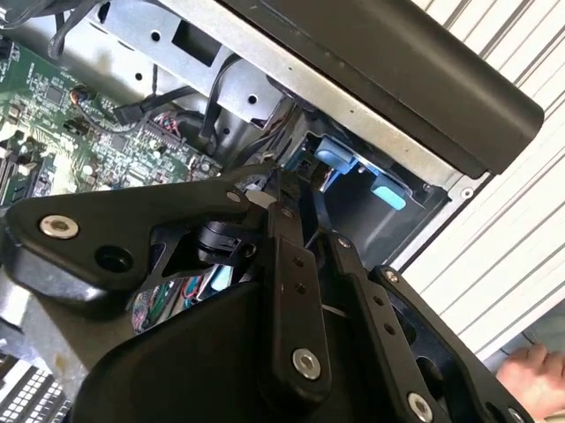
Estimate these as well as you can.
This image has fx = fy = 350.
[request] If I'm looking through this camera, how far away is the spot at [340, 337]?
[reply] Approximately 83 mm.
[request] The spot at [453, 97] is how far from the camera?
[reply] I'd say 129 mm.
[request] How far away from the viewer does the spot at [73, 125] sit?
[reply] Close to 286 mm.
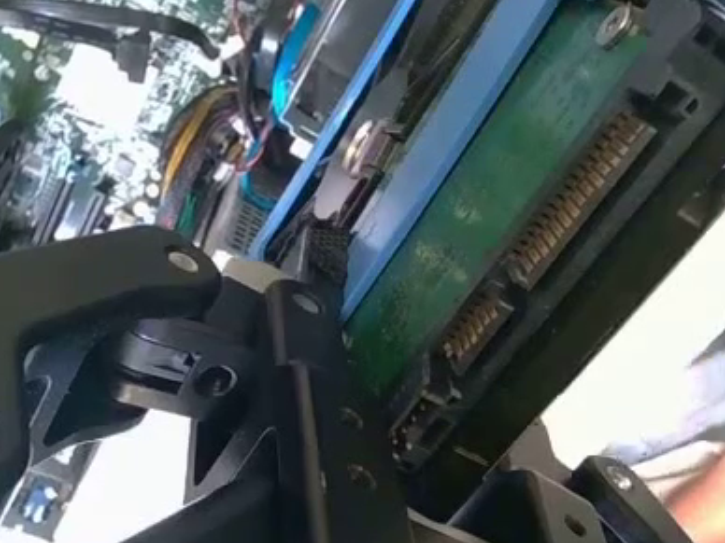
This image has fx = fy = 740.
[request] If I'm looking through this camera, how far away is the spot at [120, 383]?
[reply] Approximately 100 mm.
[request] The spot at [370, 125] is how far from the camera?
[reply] I'd say 163 mm.
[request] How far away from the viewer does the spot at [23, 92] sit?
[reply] Close to 422 mm.
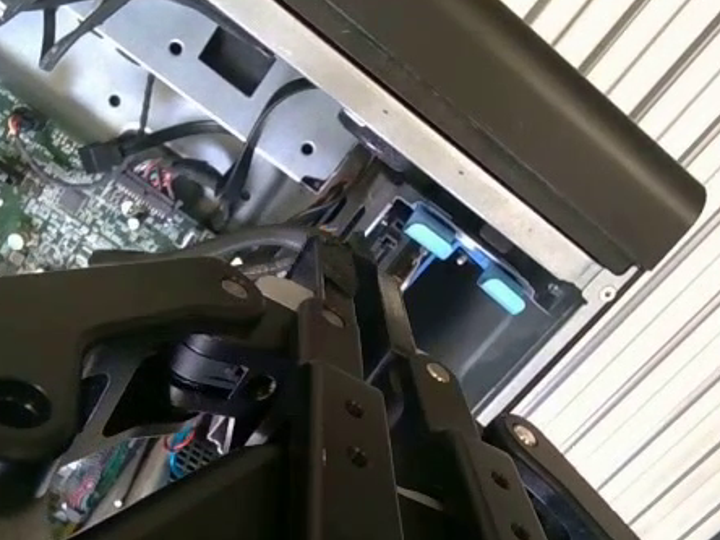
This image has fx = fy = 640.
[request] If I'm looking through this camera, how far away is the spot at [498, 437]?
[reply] Approximately 115 mm.
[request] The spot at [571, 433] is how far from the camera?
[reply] I'd say 415 mm.
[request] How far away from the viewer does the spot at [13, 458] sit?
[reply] Close to 60 mm.
